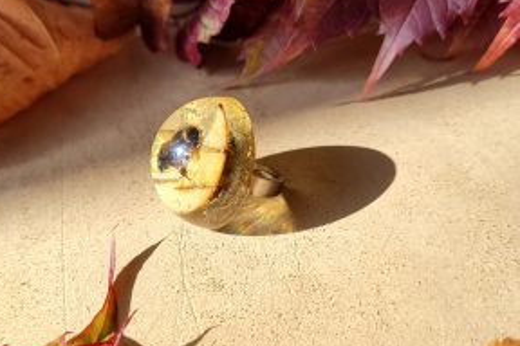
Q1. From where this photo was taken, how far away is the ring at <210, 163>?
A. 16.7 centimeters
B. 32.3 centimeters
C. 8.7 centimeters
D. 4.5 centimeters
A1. B

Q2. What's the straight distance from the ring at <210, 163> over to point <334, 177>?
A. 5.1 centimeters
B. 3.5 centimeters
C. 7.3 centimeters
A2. B

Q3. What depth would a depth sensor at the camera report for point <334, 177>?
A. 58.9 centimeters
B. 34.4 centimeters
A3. B

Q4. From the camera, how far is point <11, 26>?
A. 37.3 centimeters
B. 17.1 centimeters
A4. A

